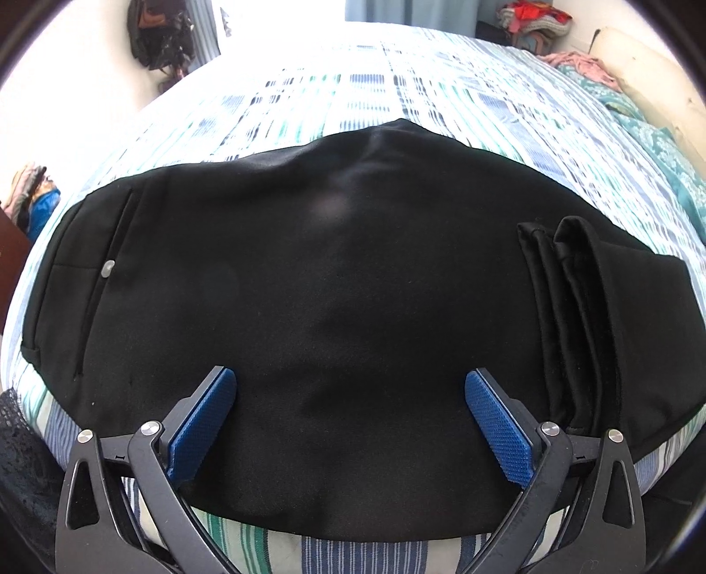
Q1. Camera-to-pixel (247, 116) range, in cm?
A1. about 26.9 cm

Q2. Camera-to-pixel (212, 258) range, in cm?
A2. about 13.5 cm

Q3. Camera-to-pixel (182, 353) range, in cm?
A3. about 10.6 cm

